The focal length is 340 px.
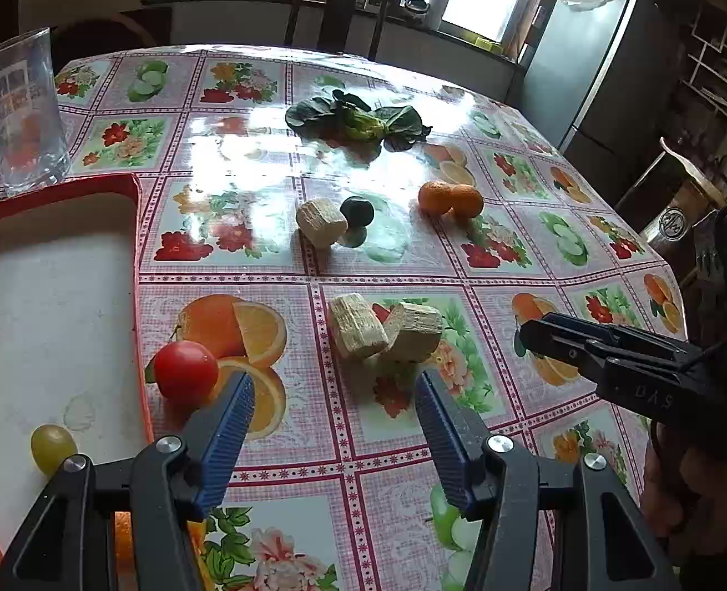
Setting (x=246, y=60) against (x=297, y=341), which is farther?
(x=246, y=60)

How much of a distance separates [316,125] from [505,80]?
1.75 metres

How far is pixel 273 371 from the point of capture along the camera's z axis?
182 millimetres

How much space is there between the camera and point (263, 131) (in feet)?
1.09

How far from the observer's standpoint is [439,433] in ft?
0.30

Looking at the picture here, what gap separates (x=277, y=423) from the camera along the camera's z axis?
164 millimetres

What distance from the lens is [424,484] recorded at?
0.16 metres

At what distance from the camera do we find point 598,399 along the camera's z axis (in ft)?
0.79

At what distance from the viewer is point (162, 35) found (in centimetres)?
99.4

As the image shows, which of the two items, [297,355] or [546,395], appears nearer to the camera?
[297,355]

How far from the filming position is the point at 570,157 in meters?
1.27

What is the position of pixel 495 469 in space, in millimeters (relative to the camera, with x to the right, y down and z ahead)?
(33, 43, 72)

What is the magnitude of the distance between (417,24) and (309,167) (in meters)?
1.52

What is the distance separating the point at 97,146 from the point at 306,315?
11.88 inches

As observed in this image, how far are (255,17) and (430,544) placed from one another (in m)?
1.68

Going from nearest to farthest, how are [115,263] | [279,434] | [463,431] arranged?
[463,431]
[279,434]
[115,263]

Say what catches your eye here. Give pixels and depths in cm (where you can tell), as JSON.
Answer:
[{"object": "green grape", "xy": [53, 448]}, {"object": "clear jug", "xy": [20, 110]}, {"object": "flowered tablecloth", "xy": [296, 252], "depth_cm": 24.2}, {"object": "red tomato", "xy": [185, 372], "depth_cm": 14.2}, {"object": "dark plum", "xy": [358, 211], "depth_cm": 26.3}, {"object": "tray", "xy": [129, 235]}]

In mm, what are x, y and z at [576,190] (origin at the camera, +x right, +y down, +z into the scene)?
(365, -173, 477)
